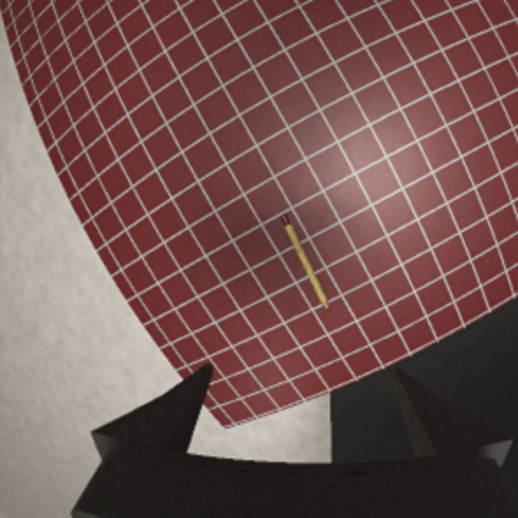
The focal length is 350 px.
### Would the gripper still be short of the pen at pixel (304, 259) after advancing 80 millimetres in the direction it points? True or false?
true

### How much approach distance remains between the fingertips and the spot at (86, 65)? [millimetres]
213 millimetres from the fingertips.

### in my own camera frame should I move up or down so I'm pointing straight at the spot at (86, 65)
It's up.

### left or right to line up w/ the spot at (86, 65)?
Left.

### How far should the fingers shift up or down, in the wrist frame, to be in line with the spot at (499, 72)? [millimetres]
201 millimetres up in the wrist view.

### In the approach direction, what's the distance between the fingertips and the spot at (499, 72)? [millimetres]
Around 194 millimetres forward.

